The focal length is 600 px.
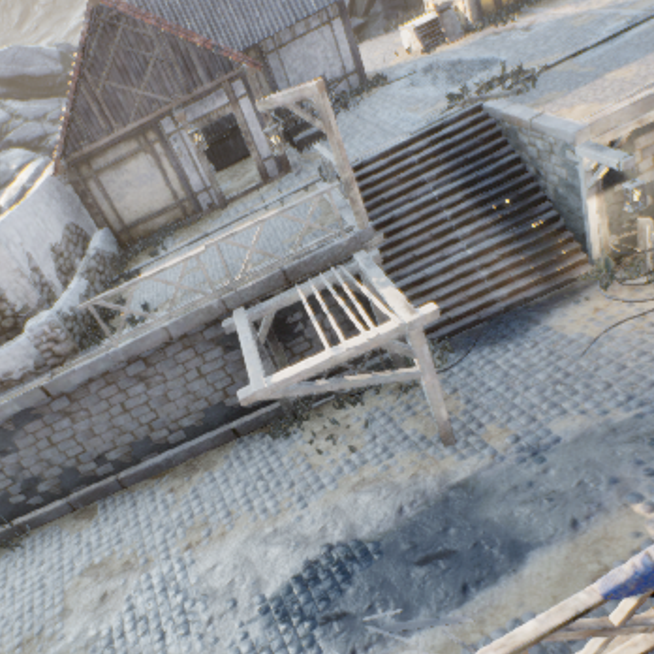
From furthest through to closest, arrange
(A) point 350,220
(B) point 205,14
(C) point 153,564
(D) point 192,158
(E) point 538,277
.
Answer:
(B) point 205,14 > (D) point 192,158 > (E) point 538,277 > (A) point 350,220 > (C) point 153,564

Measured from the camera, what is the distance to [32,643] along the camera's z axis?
35.8 ft

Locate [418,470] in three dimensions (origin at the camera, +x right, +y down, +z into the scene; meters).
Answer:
(1.71, 2.81, 11.53)

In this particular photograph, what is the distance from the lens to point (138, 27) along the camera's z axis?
15.7 meters

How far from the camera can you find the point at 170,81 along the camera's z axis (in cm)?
1642

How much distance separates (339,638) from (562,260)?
10227 millimetres

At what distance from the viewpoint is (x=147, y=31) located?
51.9ft

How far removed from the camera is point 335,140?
12.3 metres

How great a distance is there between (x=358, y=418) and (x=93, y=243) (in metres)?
9.30

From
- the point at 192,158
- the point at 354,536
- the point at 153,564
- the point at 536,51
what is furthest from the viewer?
the point at 536,51

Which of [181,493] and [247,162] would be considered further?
[247,162]

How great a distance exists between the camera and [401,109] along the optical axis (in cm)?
1935

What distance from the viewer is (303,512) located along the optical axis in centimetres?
1157

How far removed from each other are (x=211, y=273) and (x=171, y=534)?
20.2ft

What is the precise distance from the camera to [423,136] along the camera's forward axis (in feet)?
55.5

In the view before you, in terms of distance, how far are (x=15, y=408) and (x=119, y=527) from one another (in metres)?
3.61

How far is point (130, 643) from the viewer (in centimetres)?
1018

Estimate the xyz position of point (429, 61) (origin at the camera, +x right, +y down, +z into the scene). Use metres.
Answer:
(3.36, -8.98, 22.79)

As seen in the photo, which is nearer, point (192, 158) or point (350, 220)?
point (350, 220)

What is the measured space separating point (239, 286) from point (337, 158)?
3.26 meters

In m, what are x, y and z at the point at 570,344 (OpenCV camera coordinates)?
(4.93, 0.47, 13.11)

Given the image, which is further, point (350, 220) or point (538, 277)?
point (538, 277)

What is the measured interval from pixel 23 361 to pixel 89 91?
7.54 metres
